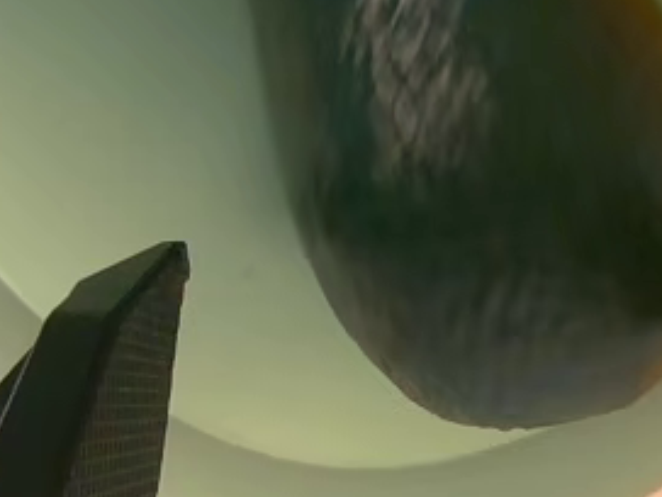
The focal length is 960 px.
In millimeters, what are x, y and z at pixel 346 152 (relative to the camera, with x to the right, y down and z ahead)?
(2, -12, 116)

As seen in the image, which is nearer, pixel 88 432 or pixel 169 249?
pixel 88 432

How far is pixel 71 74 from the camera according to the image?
14.9 cm

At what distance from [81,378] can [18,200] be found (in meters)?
0.070

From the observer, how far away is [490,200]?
10.8cm

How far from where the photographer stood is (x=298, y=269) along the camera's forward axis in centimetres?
16.7

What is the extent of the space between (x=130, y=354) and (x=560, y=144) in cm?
5.3

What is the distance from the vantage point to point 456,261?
112mm

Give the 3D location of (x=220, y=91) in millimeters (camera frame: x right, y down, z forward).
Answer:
(-17, -25, 153)

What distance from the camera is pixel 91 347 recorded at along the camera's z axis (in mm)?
99

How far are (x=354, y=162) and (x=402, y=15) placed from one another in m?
0.018

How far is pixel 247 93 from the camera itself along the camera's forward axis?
0.153m

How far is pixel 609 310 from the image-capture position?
11.1 cm

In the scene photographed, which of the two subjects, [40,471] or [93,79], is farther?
[93,79]

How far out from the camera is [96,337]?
101mm

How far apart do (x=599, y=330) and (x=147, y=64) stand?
0.081 metres

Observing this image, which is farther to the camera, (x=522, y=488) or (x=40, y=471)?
(x=522, y=488)

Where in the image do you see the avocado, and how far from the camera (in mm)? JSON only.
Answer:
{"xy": [478, 98], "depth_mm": 106}
